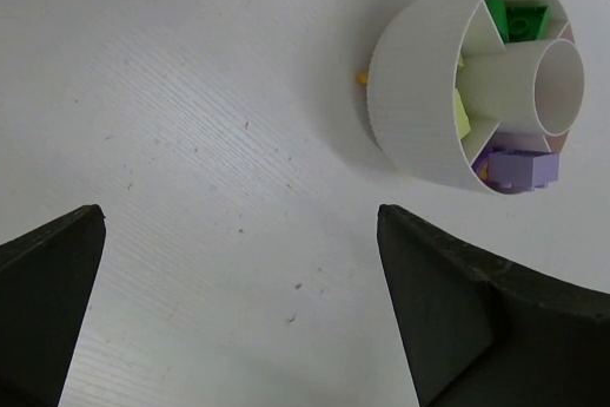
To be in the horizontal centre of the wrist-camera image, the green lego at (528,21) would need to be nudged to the left.
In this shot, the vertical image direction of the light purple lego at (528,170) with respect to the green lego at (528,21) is down.
